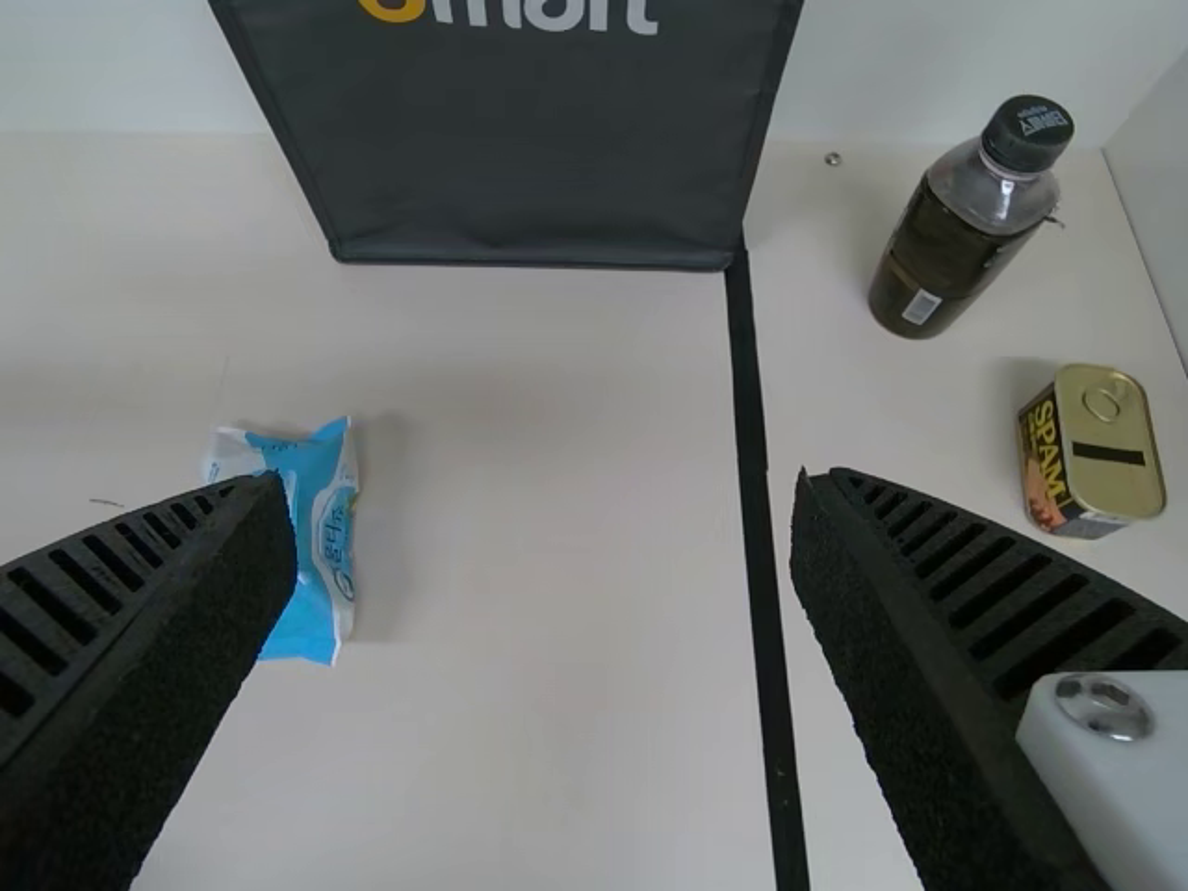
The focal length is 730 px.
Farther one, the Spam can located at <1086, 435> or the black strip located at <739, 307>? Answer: black strip
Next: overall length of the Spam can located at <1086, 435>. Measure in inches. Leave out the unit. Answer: 4.2
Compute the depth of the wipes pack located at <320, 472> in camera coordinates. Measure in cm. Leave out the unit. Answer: 41.5
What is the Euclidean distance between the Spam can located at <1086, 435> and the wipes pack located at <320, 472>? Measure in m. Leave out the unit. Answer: 0.455
